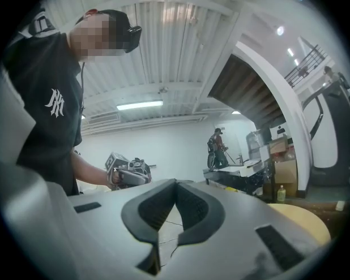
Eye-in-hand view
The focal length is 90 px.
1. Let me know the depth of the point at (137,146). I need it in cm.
Approx. 291.9 centimetres
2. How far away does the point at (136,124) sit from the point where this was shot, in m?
Approx. 2.761 metres
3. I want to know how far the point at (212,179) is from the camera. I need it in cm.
Approx. 119.0 centimetres
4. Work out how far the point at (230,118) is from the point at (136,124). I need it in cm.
Approx. 405.4 centimetres
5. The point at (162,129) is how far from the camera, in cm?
Approx. 316.4 centimetres
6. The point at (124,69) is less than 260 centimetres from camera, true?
Yes
